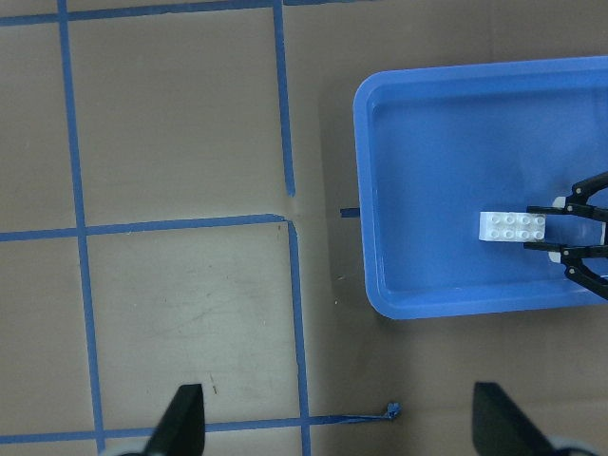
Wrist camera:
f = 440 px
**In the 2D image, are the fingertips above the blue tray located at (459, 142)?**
No.

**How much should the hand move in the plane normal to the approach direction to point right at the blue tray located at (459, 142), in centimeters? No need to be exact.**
It's 16 cm right and 12 cm up in the gripper's frame.

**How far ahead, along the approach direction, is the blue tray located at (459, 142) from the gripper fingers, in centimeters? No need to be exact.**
Around 35 cm to go.

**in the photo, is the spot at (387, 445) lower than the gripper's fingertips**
Yes.

